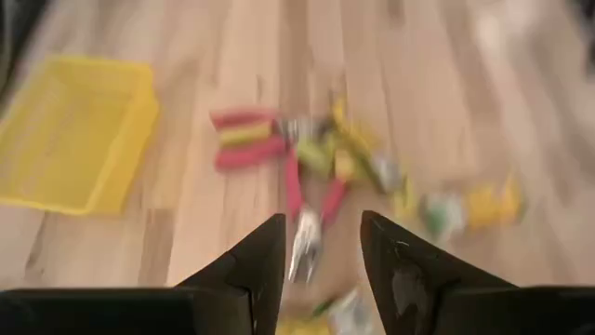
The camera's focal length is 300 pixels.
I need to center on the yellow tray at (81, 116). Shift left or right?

left

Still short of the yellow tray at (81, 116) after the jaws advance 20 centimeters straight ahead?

yes

